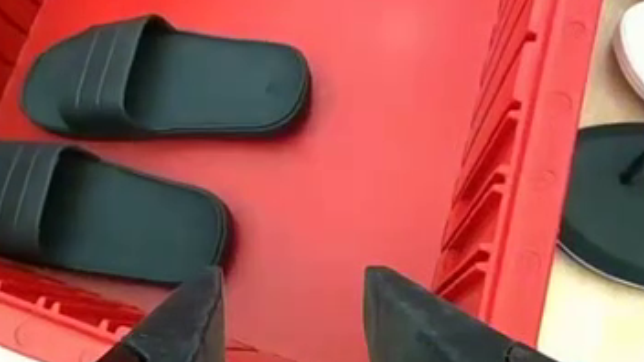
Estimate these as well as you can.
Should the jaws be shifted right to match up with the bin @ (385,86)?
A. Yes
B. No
A
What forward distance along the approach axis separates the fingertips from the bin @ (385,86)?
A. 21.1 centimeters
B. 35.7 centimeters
B
